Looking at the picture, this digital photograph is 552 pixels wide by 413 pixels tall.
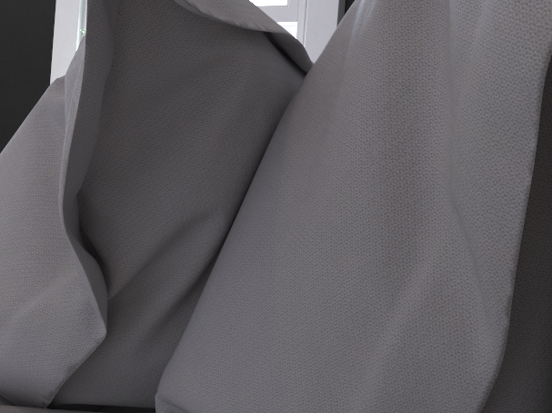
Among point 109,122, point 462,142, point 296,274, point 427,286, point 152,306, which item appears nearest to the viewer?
point 462,142

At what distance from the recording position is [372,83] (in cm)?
52

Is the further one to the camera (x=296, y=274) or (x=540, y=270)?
(x=296, y=274)

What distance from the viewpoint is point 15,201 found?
2.24 feet

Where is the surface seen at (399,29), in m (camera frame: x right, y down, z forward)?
(0.08, -0.11, 0.51)

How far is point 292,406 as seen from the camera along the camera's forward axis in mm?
528

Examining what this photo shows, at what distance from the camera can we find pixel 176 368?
615 millimetres

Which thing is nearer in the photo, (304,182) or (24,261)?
(304,182)

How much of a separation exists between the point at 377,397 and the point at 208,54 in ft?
0.88

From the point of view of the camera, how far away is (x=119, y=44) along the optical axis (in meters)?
0.55

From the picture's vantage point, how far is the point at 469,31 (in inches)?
17.6

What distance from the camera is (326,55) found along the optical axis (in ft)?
2.01

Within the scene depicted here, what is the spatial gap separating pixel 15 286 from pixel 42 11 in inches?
196

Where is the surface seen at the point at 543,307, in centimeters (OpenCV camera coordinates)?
(15, 6, 47)

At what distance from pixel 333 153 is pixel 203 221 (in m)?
0.14

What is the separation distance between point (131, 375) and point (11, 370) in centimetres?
10

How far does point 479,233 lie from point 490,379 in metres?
0.08

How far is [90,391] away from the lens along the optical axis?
2.20 feet

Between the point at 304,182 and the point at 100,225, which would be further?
the point at 100,225

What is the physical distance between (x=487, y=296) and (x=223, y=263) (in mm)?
224

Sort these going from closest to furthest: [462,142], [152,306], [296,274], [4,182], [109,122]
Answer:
[462,142], [296,274], [109,122], [152,306], [4,182]

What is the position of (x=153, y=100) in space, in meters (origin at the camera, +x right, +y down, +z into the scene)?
(-0.09, -0.08, 0.59)

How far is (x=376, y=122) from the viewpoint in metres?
0.51
